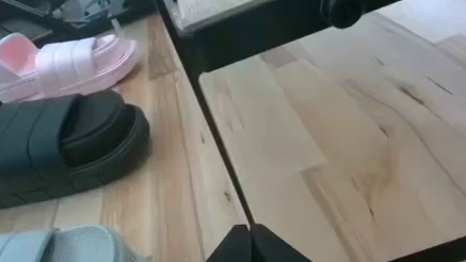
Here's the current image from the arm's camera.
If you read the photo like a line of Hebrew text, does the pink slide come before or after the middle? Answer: After
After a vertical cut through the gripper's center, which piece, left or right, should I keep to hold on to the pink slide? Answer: Left
